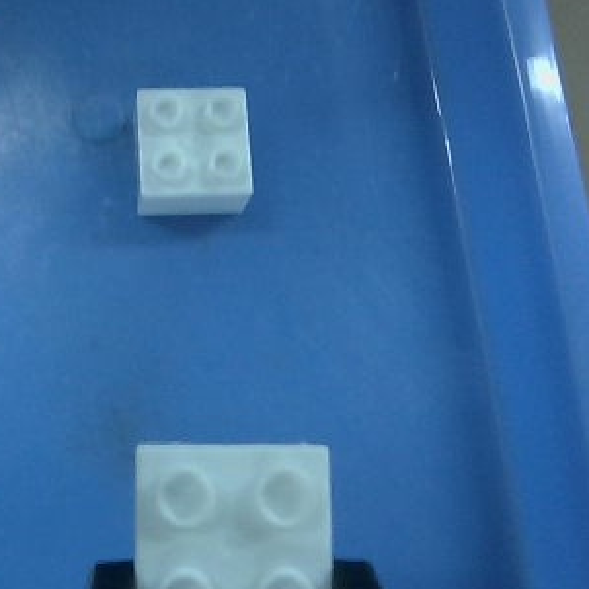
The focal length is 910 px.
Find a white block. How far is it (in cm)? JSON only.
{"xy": [231, 519], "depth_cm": 14.6}
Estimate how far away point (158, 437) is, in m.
0.26
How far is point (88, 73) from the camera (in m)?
0.28
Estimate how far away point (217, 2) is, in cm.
28.7
